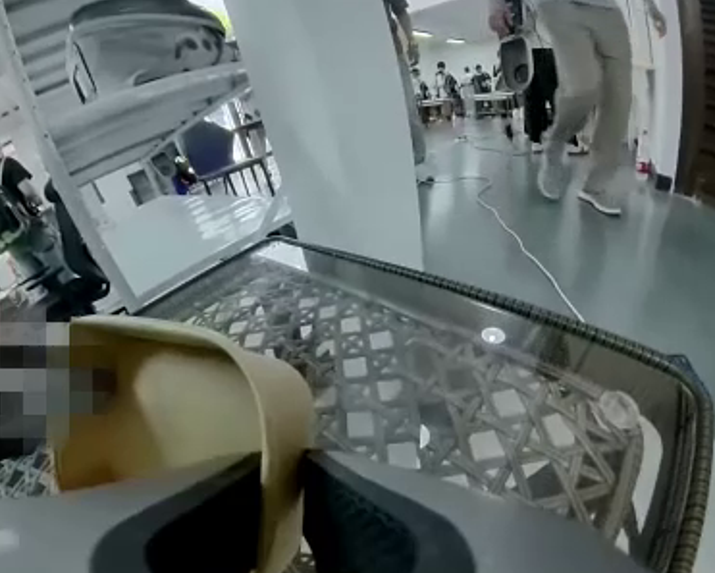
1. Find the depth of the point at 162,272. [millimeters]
Around 621 mm.
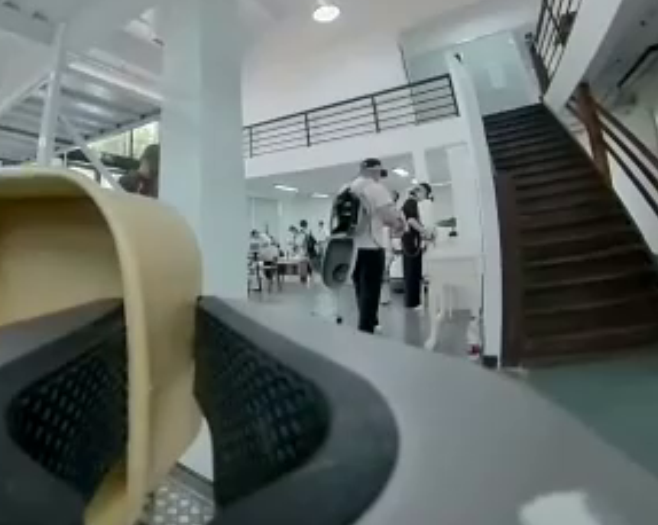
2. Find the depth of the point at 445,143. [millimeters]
Around 5588 mm.
